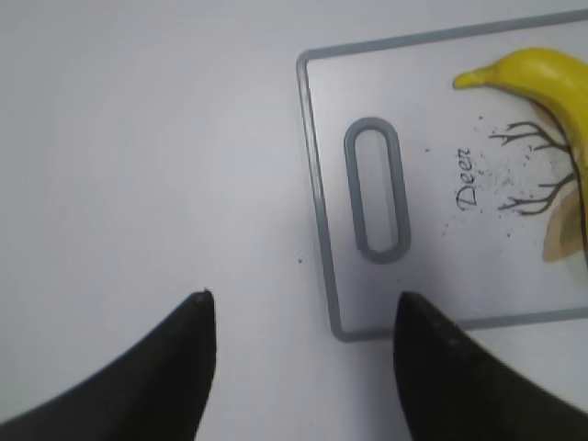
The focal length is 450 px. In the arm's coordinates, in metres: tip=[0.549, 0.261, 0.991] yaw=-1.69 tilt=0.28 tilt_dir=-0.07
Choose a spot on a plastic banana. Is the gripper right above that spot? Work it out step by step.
Plastic banana: at (548, 77)
Going straight down, the gripper lands at: (304, 225)
Gap right in the picture ≈ 0.160 m
Gap up in the picture ≈ 0.105 m
Picture right, in the arm's axes = (cos(yaw), sin(yaw)) = (cos(-1.69), sin(-1.69)) = (-0.119, -0.993)
Picture up, in the arm's axes = (-sin(yaw), cos(yaw)) = (0.993, -0.119)
Move = gap right * picture right + gap up * picture up = 0.160 * (-0.119, -0.993) + 0.105 * (0.993, -0.119) = (0.085, -0.171) m
Target = tip + move = (0.549, 0.261) + (0.085, -0.171) = (0.634, 0.090) m
Length of the move = sqrt(0.085^2 + (-0.171)^2) = 0.191 m
Lined up (within 0.02 m)? 0.191 >= 0.02, so no
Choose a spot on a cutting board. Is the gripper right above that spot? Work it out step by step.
Cutting board: at (415, 176)
Going straight down, the gripper lands at: (304, 225)
Gap right in the picture ≈ 0.083 m
Gap up in the picture ≈ 0.038 m
Picture right, in the arm's axes = (cos(yaw), sin(yaw)) = (cos(-1.69), sin(-1.69)) = (-0.119, -0.993)
Picture up, in the arm's axes = (-sin(yaw), cos(yaw)) = (0.993, -0.119)
Move = gap right * picture right + gap up * picture up = 0.083 * (-0.119, -0.993) + 0.038 * (0.993, -0.119) = (0.028, -0.087) m
Target = tip + move = (0.549, 0.261) + (0.028, -0.087) = (0.577, 0.174) m
Length of the move = sqrt(0.028^2 + (-0.087)^2) = 0.091 m
Lined up (within 0.02 m)? 0.091 >= 0.02, so no
